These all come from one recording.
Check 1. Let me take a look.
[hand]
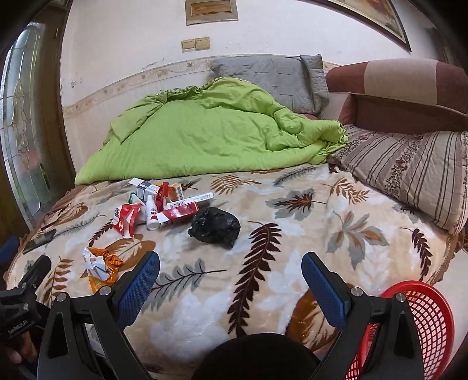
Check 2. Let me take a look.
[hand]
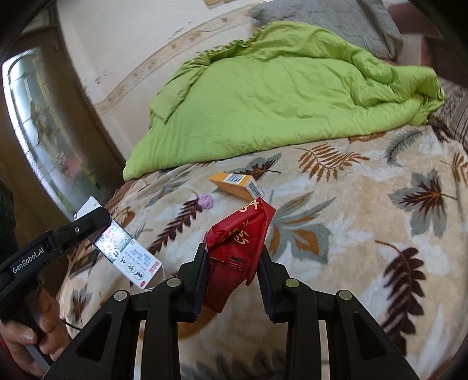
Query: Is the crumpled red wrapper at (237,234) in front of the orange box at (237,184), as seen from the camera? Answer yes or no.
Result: Yes
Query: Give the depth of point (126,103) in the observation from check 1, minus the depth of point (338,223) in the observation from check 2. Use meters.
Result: 0.665 m
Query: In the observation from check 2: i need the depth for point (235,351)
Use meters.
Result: 0.131 m
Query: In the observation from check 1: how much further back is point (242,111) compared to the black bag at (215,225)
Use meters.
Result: 0.480 m
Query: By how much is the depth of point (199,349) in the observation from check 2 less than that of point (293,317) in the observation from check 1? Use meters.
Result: 0.038 m
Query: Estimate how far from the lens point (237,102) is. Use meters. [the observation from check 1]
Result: 0.744 m
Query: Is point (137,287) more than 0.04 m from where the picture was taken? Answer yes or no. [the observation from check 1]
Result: Yes
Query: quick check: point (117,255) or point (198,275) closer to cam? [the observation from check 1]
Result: Point (198,275)
